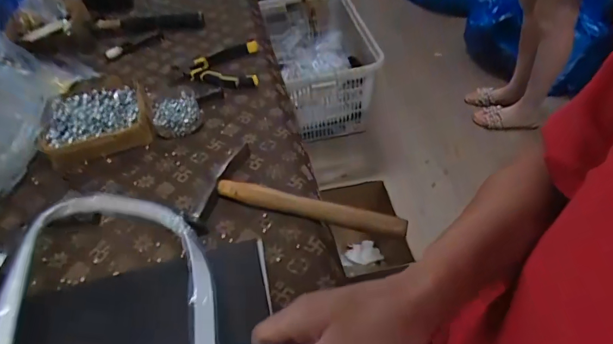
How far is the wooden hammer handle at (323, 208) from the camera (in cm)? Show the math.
Edge pixels: (217, 186), (406, 230)
Physical size across the line of sight ≈ 21.9 cm
Apparent size = √((406 − 217)² + (230 − 186)²) = 194 px
Focal length ≈ 390 px
Depth = focal length × physical size ÷ apparent size = 390 × 21.9 ÷ 194 = 44.0 cm
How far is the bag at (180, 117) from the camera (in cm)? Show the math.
Edge pixels: (152, 113), (202, 113)
Physical size across the line of sight ≈ 7.1 cm
Apparent size = 202 − 152 = 50 px
Depth = focal length × physical size ÷ apparent size = 390 × 7.1 ÷ 50 = 55.4 cm
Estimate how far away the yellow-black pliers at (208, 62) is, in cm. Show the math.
Edge pixels: (175, 81), (259, 44)
Physical size across the line of sight ≈ 14.5 cm
Apparent size = √((259 − 175)² + (81 − 44)²) = 92 px
Depth = focal length × physical size ÷ apparent size = 390 × 14.5 ÷ 92 = 61.5 cm
